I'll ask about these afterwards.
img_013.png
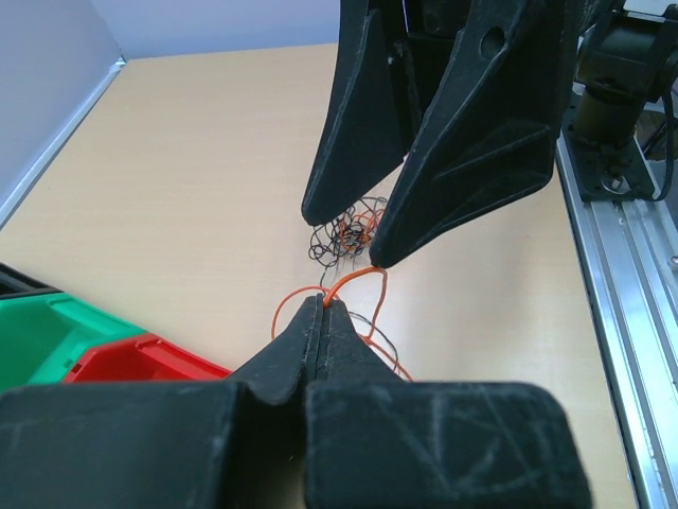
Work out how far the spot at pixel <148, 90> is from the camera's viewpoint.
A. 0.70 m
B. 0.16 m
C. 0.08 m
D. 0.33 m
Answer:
A
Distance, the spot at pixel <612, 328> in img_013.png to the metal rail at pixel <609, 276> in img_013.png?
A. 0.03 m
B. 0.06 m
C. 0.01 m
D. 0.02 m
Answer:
B
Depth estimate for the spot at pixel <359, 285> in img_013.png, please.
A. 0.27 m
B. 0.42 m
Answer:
B
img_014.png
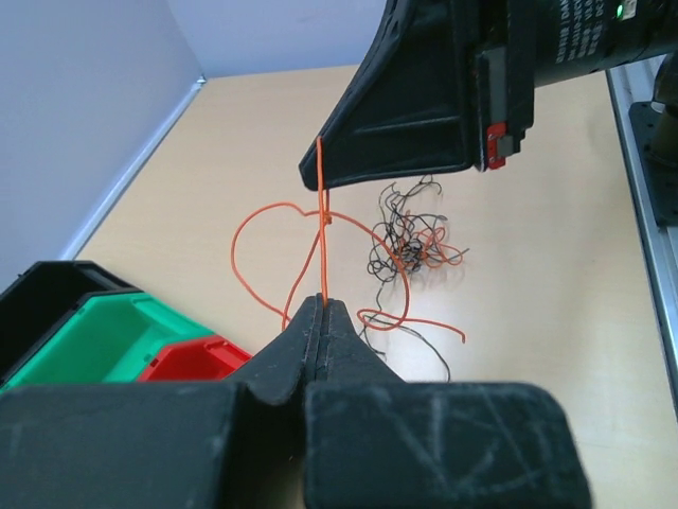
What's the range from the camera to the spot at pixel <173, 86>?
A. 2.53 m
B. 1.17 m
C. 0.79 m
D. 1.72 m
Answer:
C
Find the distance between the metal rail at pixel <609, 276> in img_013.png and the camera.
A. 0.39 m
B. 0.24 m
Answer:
A
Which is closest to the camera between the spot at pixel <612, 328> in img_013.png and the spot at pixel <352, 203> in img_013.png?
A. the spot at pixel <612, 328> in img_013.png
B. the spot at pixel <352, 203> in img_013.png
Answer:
B
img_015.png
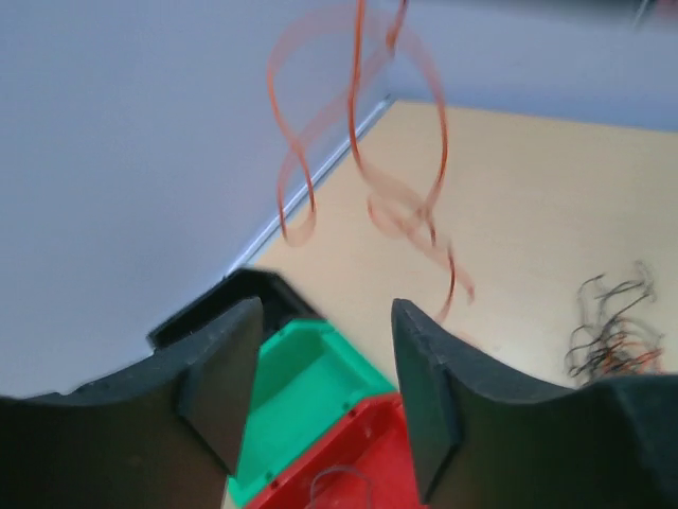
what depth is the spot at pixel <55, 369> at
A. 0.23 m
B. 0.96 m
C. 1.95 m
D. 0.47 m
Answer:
D
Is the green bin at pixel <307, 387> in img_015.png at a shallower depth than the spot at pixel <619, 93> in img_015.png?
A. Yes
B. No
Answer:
A
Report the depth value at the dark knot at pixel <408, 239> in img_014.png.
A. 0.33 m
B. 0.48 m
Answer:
B
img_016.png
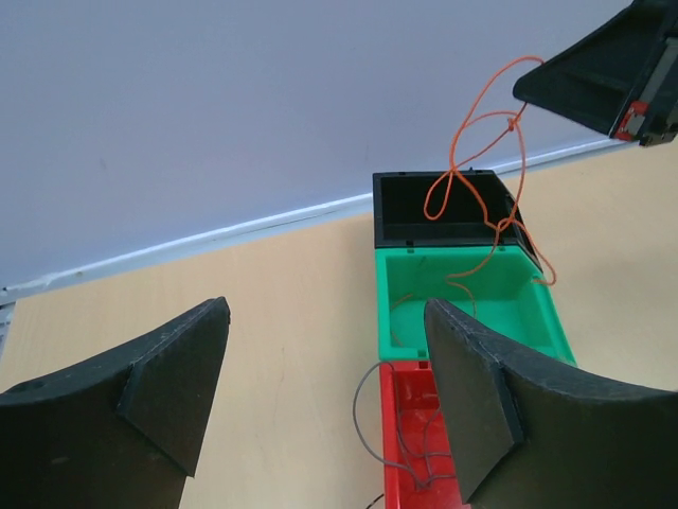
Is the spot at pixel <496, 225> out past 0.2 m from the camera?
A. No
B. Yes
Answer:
B
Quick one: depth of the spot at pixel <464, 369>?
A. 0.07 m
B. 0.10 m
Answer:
B
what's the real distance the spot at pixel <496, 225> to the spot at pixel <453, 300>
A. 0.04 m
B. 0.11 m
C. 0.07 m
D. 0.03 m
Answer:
B
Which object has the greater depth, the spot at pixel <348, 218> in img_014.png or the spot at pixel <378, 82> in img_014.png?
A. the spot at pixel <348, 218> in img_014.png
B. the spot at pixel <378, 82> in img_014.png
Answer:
A
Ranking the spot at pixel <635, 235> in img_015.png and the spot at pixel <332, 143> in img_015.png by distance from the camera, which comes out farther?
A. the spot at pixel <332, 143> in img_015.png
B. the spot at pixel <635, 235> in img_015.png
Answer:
A
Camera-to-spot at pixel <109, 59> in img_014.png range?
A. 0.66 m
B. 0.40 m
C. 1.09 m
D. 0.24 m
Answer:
A
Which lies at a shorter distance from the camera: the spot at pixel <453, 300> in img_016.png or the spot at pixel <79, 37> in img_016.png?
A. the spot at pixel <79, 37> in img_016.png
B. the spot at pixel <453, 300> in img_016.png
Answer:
A
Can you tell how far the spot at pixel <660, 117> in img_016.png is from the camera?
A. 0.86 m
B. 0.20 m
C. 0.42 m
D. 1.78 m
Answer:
B
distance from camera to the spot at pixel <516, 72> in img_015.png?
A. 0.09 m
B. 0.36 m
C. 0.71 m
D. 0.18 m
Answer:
C
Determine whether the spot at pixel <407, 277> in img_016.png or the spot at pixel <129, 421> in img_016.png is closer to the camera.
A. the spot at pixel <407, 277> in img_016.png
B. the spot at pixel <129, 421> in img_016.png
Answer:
B
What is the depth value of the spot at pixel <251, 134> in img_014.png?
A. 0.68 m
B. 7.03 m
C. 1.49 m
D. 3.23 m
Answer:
A
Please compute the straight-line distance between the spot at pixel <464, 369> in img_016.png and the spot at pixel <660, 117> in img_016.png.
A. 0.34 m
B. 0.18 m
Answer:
B
